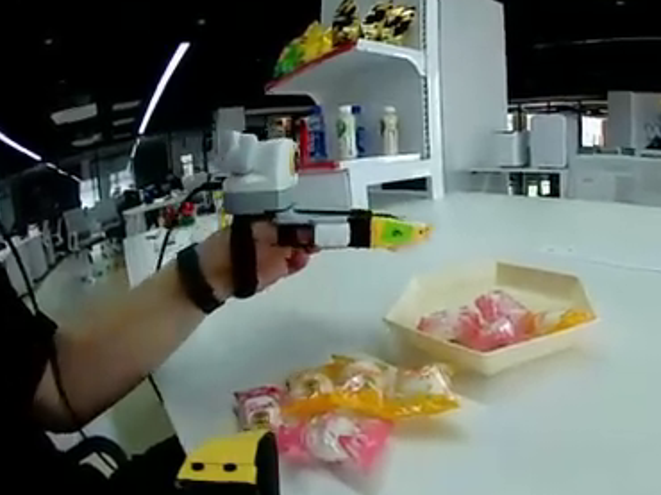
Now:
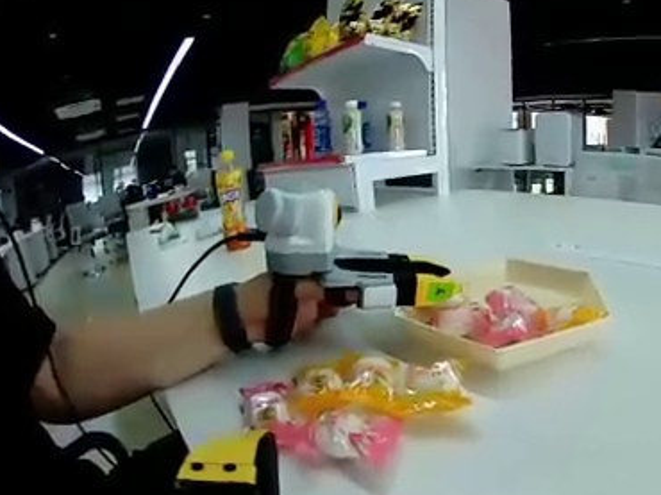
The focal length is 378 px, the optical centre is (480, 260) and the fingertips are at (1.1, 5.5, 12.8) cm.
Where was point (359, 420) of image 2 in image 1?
[350, 423]
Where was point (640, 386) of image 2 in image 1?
[629, 388]
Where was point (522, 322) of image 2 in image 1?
[510, 326]
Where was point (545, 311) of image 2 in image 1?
[534, 315]
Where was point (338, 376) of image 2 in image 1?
[329, 380]
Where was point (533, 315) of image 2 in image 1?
[521, 319]
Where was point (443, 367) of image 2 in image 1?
[432, 371]
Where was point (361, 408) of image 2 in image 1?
[351, 411]
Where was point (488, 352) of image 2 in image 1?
[476, 357]
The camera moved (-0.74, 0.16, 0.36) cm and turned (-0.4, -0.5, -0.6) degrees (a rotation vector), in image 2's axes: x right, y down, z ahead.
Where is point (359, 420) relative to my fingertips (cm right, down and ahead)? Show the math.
Match in image 1: (350, 423)
Lens distortion: too large to triangulate
Depth ≈ 21.6 cm
Right of the camera ≈ -7.7 cm
Down from the camera ≈ 10.2 cm
Offset = (right, down, depth) - fingertips = (-7.7, 10.2, 21.6) - (1.1, 5.5, 12.8) = (-8.8, 4.7, 8.8) cm
Between the fingers? no
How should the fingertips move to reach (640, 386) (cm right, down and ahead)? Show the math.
Match in image 1: (629, 388)
Lens distortion: too large to triangulate
Depth ≈ 26.6 cm
Right of the camera ≈ 12.5 cm
Down from the camera ≈ 9.9 cm
Offset = (right, down, depth) - fingertips = (12.5, 9.9, 26.6) - (1.1, 5.5, 12.8) = (11.4, 4.4, 13.8) cm
Between the fingers? no
